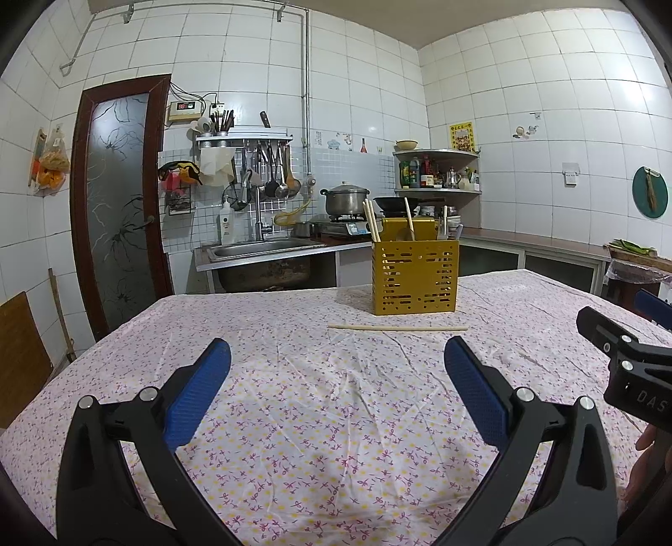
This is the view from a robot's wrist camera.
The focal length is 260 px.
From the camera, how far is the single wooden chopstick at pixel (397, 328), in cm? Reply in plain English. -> The distance between the lens and the single wooden chopstick at pixel (397, 328) is 38.3cm.
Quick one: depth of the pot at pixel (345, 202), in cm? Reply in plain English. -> The pot at pixel (345, 202) is at a depth of 139.7cm.
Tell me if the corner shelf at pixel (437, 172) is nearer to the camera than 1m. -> No
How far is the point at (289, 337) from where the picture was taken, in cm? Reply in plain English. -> The range from the camera to the point at (289, 337) is 37.3cm.
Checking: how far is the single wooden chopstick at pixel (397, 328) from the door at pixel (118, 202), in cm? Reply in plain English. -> The straight-line distance between the single wooden chopstick at pixel (397, 328) and the door at pixel (118, 202) is 158.4cm.
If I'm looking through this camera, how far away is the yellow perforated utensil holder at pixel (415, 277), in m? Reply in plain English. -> Seen from the camera, the yellow perforated utensil holder at pixel (415, 277) lies at a depth of 0.428m.
